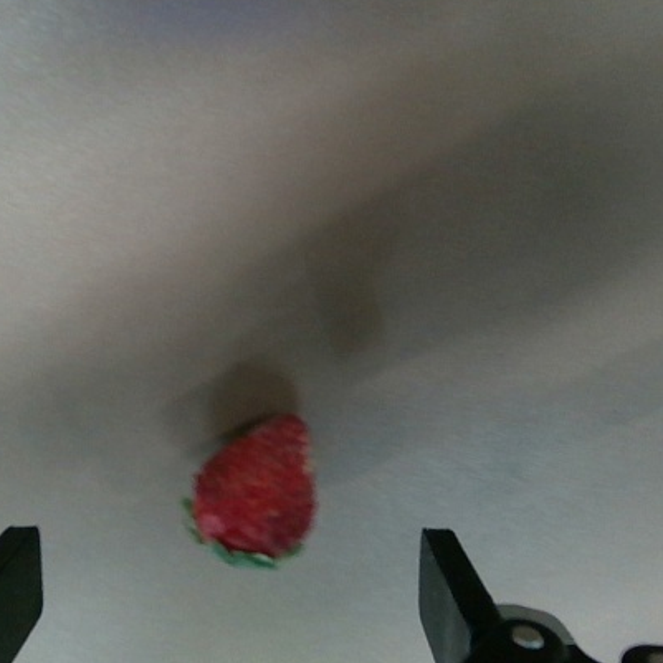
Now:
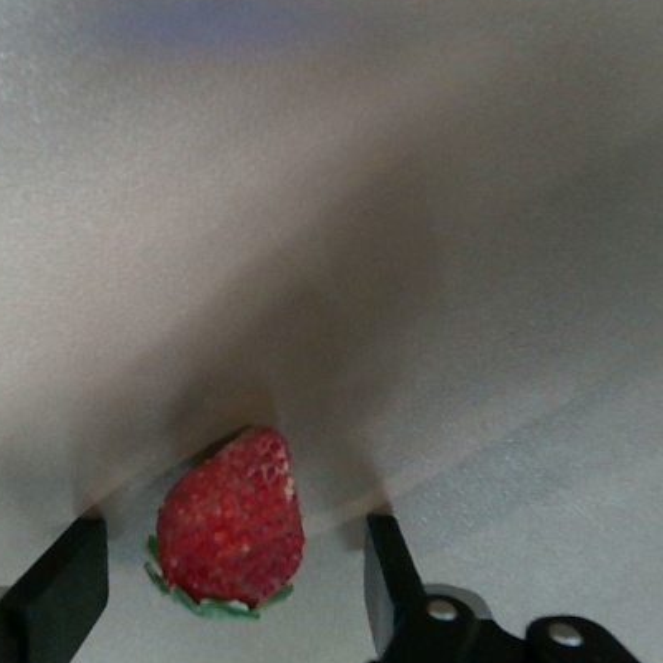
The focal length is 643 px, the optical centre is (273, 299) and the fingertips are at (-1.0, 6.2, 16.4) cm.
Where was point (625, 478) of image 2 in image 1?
[572, 475]
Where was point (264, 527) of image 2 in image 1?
[289, 497]
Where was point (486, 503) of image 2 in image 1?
[460, 488]
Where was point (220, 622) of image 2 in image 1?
[247, 570]
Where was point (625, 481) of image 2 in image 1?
[572, 478]
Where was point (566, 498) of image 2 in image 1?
[523, 488]
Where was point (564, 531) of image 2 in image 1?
[519, 515]
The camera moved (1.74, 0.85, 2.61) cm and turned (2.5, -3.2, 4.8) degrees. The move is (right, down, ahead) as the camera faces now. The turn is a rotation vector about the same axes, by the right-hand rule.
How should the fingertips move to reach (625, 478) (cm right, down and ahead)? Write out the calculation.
Same point in image 1: (572, 475)
Lens distortion: small, but there's too little parallax to triangulate reliably
Depth: about 14.4 cm
Right of the camera = (x - centre x) * depth / focal length = (625 - 273) * 14.4 / 643 = 7.9 cm
Down from the camera = (y - centre y) * depth / focal length = (478 - 299) * 14.4 / 643 = 4.0 cm
Offset = (right, down, depth) - fingertips = (7.9, 4.0, 14.4) - (-1.0, 6.2, 16.4) = (8.9, -2.2, -2.0) cm
Between the fingers? no
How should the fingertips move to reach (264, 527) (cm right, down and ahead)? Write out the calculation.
Same point in image 1: (289, 497)
Lens distortion: small
With the camera's turn undone = (289, 497) rotated by (-2.5, 3.2, -4.8) degrees = (344, 525)
Parallax in x = 344 - 264 = 80 px
Pixels from centre = 344 - 273 = 71 px
Depth = (focal length * move right - pixels from centre * move ahead) / parallax = (643 * 1.74 - 71 * 2.61) / 80 = (1118.82 - 185.31) / 80 = 933.51 / 80 = 11.7 cm
Right of the camera = (x - centre x) * depth / focal length = (264 - 273) * 11.7 / 643 = -0.2 cm
Down from the camera = (y - centre y) * depth / focal length = (527 - 299) * 11.7 / 643 = 4.1 cm
Offset = (right, down, depth) - fingertips = (-0.2, 4.1, 11.7) - (-1.0, 6.2, 16.4) = (0.8, -2.1, -4.7) cm
Between the fingers? no
